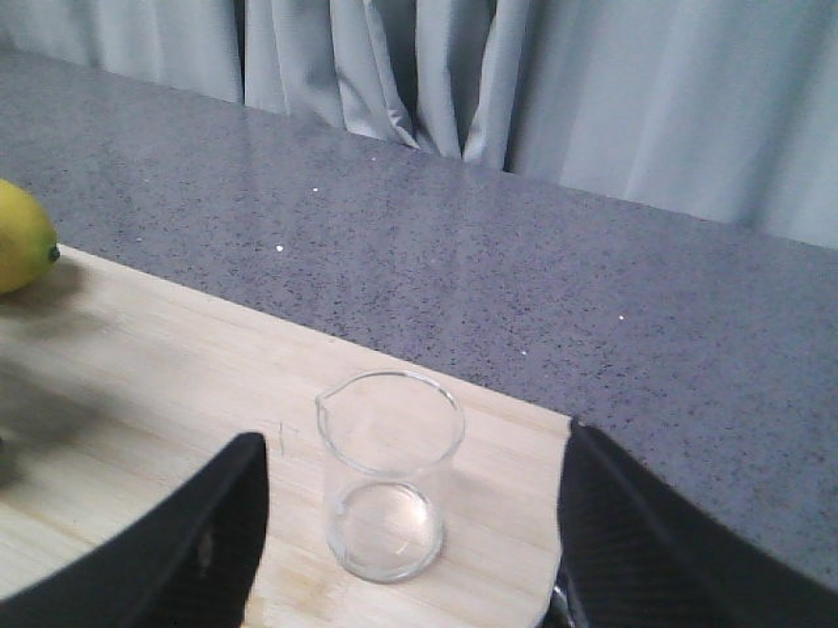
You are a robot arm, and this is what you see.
Query: What's the lateral misalignment of the lemon relative to the jaws?
Result: Left by 19.7 cm.
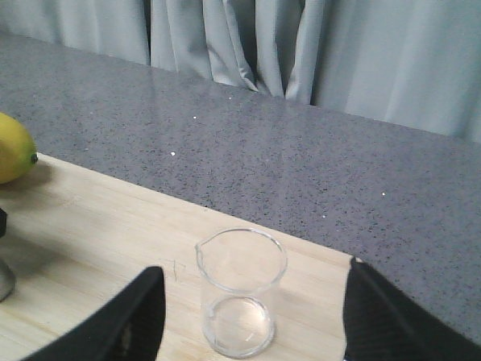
Query: What's the lateral misalignment of the lemon relative to the jaws?
Result: Left by 19.7 cm.
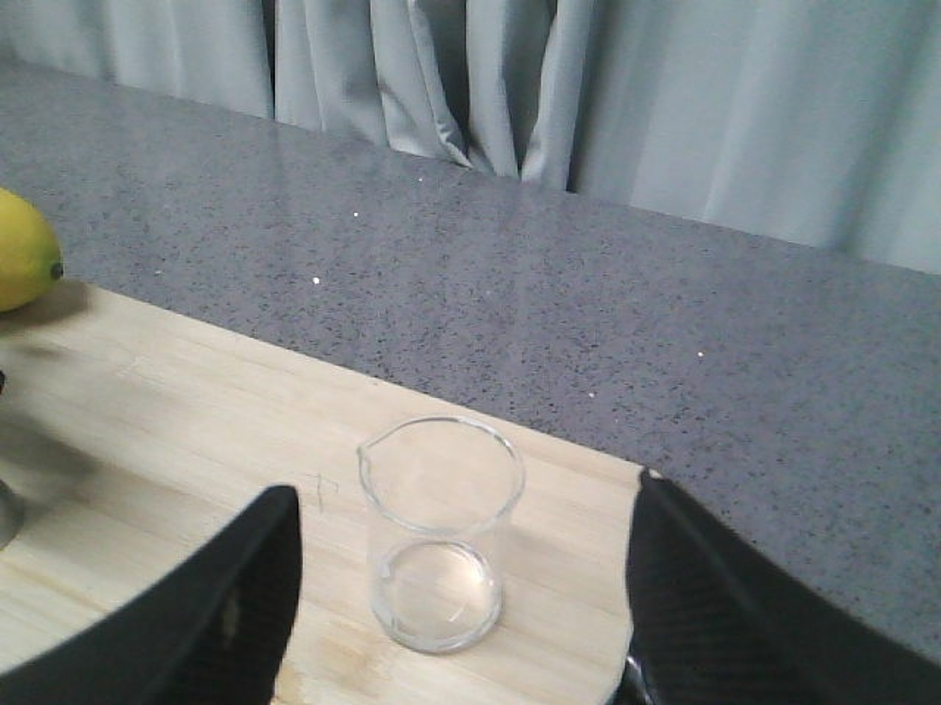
Query: What's the lateral misalignment of the lemon relative to the jaws?
Result: Left by 19.6 cm.
